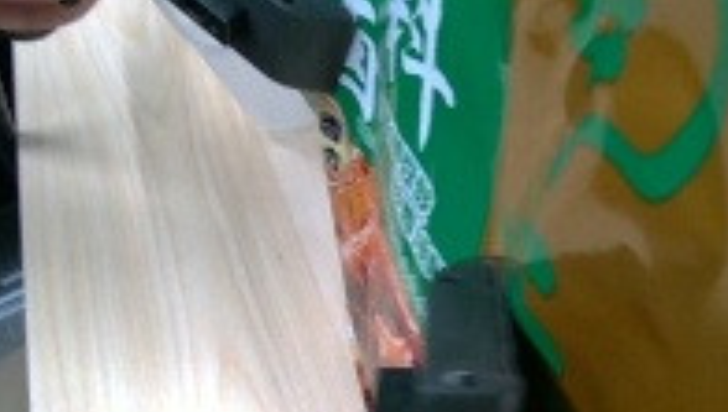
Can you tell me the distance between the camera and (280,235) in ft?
0.973

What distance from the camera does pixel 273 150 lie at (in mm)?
331

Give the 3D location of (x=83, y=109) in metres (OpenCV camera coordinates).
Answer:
(-0.130, -0.044, 0.397)

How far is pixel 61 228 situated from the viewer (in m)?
0.343

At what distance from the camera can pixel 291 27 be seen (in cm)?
15.4

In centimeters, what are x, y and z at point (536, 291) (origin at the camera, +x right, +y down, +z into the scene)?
(1.9, 0.9, 8.7)

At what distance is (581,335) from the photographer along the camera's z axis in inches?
3.02

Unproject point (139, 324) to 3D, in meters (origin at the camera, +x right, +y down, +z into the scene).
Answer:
(-0.078, 0.042, 0.291)

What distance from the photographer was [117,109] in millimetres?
388

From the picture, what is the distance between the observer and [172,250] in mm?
311

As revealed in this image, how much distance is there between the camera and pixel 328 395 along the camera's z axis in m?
0.244

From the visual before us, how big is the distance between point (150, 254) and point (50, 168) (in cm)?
9.0

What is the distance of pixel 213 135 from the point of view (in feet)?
1.149

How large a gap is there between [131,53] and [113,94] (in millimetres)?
30
